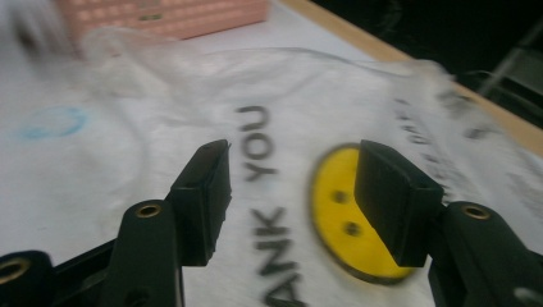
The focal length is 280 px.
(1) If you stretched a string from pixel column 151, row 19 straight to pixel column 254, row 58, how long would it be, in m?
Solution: I get 0.131m.
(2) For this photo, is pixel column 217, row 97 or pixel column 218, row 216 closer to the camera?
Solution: Should be pixel column 218, row 216.
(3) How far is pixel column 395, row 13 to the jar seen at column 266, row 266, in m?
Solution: I don't see the jar anywhere in the frame.
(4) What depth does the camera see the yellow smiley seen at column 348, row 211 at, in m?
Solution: That's 0.224m.
